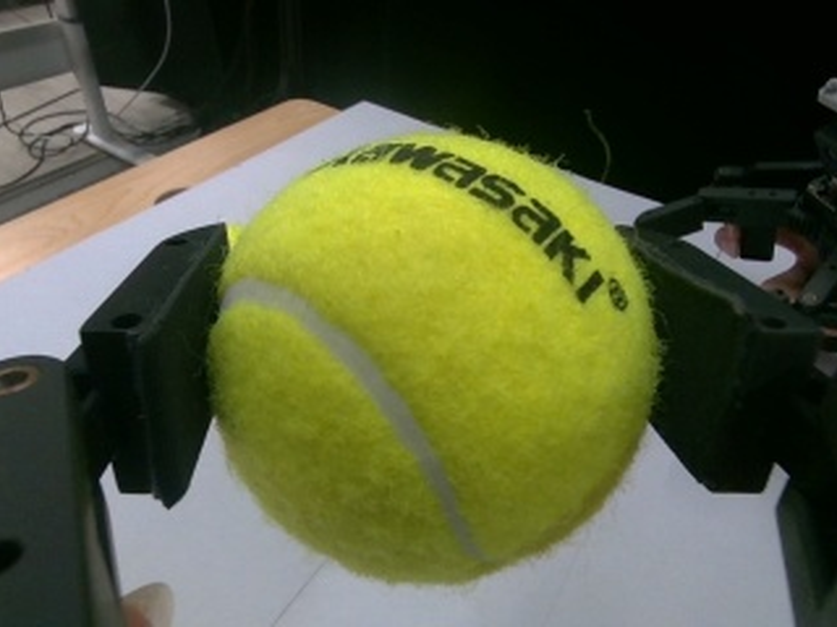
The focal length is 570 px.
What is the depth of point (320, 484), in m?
0.064
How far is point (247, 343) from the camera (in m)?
0.064
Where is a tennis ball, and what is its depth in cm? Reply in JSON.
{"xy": [432, 346], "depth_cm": 5.5}
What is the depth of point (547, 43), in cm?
109.0
